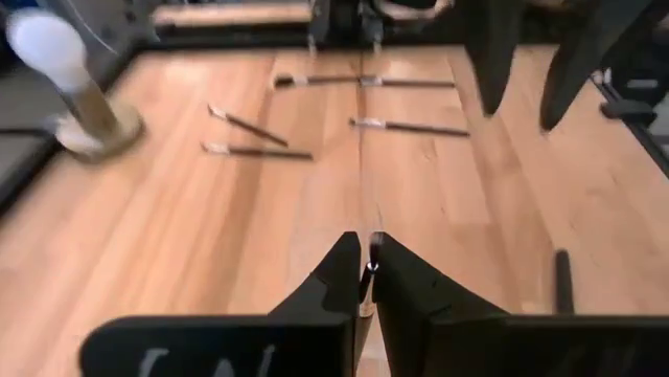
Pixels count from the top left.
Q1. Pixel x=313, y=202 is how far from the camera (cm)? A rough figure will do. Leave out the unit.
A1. 36

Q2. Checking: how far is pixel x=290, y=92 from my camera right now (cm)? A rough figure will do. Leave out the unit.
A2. 49

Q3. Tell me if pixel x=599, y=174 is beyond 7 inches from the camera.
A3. yes

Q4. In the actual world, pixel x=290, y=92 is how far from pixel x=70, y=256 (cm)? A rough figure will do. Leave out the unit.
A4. 33

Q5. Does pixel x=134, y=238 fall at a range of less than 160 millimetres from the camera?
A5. no

